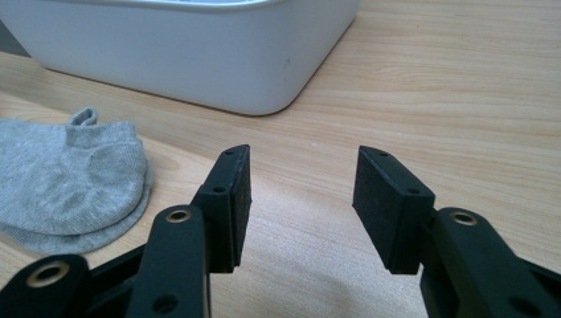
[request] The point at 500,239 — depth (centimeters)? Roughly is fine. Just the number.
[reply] 6
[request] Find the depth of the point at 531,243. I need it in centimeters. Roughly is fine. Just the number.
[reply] 13
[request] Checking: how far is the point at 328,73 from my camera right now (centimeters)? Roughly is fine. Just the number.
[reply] 24
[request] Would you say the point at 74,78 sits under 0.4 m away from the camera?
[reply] Yes
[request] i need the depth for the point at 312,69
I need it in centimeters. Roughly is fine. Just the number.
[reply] 22
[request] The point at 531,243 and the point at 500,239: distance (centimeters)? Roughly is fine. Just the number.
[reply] 9
